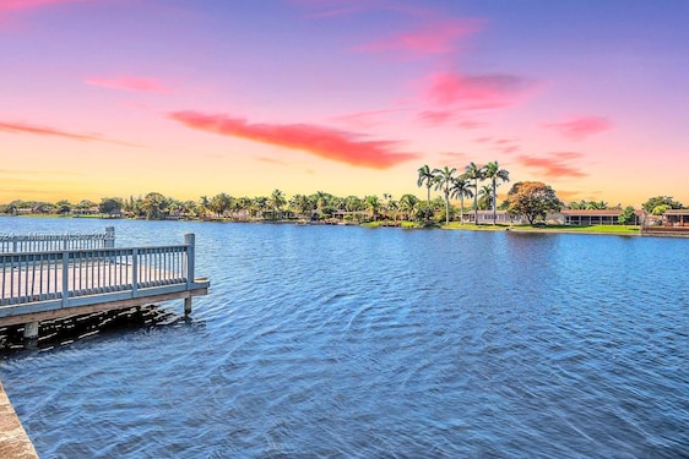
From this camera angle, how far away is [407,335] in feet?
46.7

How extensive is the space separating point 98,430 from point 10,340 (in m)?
6.61

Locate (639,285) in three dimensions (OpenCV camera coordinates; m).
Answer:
(17.43, 3.36, 26.08)

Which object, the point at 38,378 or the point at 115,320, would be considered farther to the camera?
the point at 115,320

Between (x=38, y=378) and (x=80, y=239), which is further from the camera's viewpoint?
(x=80, y=239)

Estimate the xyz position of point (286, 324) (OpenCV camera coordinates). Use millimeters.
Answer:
(-1987, 3287, 15248)

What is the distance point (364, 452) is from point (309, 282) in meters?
18.6

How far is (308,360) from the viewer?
11425mm

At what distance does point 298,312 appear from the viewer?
17223mm

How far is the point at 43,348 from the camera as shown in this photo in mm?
11566

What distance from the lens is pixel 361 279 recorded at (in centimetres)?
2695

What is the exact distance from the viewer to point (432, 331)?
48.7 ft

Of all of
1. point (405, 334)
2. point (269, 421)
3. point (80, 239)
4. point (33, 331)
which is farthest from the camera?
point (80, 239)

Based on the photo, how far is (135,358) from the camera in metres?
11.2

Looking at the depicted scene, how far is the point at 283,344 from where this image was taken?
42.1 feet

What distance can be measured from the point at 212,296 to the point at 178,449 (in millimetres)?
13323

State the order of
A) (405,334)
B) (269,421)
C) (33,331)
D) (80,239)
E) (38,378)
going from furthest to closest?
(80,239) > (405,334) > (33,331) > (38,378) > (269,421)

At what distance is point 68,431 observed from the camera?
24.2ft

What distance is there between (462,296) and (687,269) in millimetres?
24349

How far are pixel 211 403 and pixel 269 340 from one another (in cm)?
454

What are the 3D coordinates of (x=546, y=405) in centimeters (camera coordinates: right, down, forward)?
(411, 360, 897)

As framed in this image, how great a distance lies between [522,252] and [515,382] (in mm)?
42797

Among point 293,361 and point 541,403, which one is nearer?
point 541,403
